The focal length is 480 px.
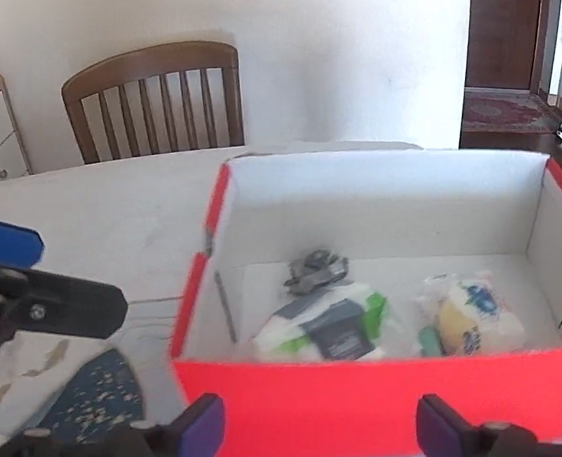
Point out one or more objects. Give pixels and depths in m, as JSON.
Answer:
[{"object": "red cardboard box", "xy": [399, 393], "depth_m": 0.228}, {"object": "patterned mat", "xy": [93, 400], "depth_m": 0.337}]

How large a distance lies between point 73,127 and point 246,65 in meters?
0.464

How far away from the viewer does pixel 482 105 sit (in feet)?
8.601

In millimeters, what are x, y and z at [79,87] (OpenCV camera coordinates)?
(-495, -355, 1090)

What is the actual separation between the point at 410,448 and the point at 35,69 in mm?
1324

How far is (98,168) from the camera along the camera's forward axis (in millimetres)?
656

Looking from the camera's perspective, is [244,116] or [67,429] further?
[244,116]

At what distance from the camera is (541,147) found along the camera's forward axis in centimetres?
220.7

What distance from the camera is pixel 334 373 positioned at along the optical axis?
22.0cm

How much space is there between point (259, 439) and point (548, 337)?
241 mm

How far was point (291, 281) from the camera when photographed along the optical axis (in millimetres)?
409

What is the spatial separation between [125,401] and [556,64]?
3035 millimetres

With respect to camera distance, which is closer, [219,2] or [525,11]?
[219,2]

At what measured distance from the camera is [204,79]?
119.2cm

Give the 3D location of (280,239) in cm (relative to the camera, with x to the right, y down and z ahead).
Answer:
(-0.1, 1.0, 43.0)

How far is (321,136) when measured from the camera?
132.6 centimetres

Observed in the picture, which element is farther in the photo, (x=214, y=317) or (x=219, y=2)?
(x=219, y=2)

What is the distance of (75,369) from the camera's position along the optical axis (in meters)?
0.365
